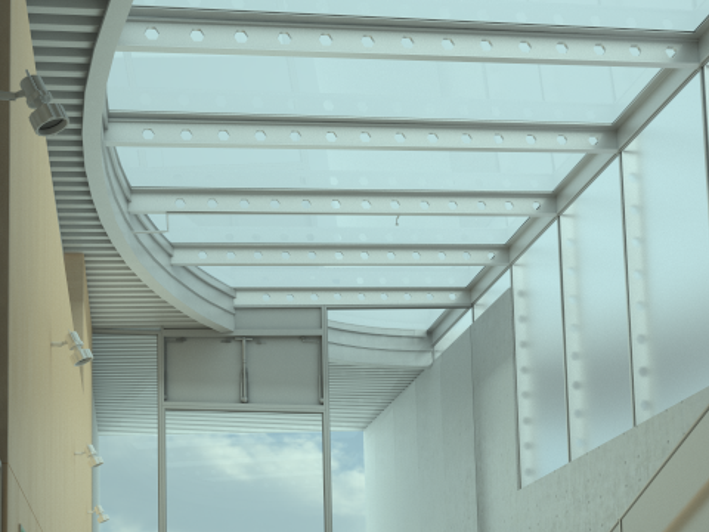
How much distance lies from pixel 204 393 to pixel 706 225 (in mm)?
7606

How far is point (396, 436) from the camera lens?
15802 mm

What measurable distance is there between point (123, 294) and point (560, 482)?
17.1 feet

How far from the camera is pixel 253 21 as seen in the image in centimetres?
957

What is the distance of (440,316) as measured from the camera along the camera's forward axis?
16.4 m

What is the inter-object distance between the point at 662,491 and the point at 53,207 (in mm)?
3806

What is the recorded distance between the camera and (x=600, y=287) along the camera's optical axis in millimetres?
12008

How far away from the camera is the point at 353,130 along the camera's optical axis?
1134 cm

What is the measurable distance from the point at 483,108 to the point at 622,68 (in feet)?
4.13

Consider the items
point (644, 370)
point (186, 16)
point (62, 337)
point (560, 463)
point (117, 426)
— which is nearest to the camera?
point (62, 337)

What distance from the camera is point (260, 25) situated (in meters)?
9.57

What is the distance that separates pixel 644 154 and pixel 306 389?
20.2 feet

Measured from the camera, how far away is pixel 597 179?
12294 mm

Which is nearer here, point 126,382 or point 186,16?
point 186,16

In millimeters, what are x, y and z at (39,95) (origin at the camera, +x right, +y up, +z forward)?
(-996, 515, 4358)

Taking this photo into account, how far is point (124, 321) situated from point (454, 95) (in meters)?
6.07

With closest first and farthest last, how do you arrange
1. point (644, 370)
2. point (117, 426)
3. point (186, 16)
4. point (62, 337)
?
point (62, 337) → point (186, 16) → point (644, 370) → point (117, 426)

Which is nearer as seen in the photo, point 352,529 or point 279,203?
point 279,203

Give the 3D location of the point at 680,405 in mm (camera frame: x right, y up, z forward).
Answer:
(2613, -1091, 9932)

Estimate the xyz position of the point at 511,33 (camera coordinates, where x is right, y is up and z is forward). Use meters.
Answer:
(1.19, 1.69, 9.90)

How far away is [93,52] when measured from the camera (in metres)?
8.69

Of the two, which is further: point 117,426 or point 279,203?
point 117,426

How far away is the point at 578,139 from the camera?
1173cm
